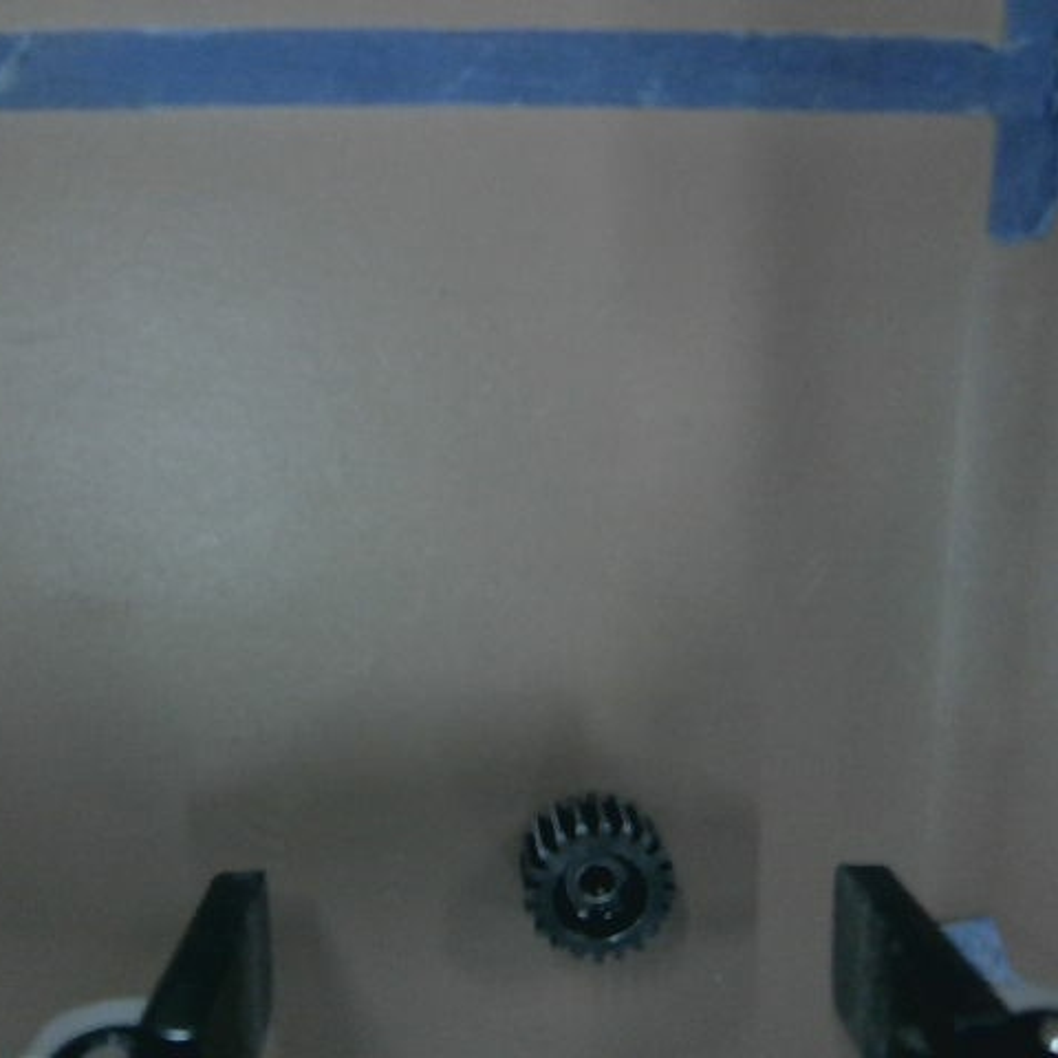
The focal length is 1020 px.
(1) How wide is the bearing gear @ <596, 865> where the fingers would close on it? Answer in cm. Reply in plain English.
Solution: Close to 2 cm.
